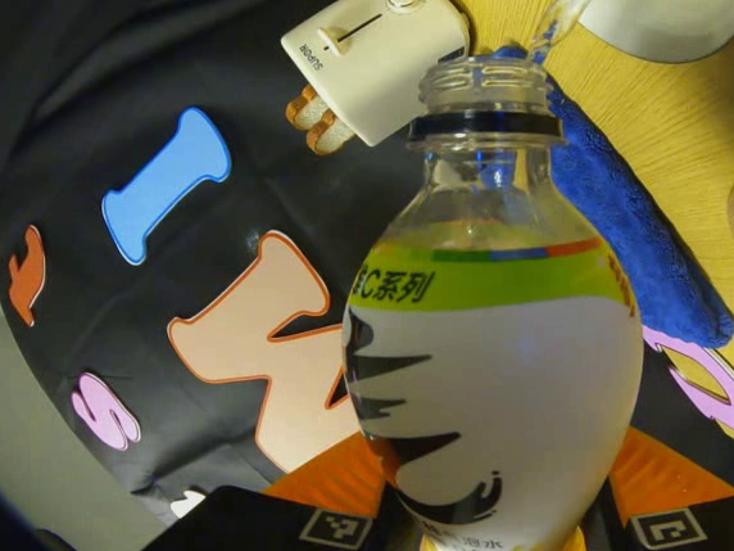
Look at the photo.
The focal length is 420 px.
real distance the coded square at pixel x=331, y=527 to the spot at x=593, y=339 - 6.9 centimeters
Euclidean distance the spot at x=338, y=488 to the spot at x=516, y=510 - 4.3 centimeters
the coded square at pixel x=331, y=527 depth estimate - 7.2 centimeters
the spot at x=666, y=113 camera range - 16.4 centimeters
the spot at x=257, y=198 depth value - 60.1 centimeters
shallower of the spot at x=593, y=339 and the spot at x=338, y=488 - the spot at x=593, y=339
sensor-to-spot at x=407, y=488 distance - 8.2 centimeters
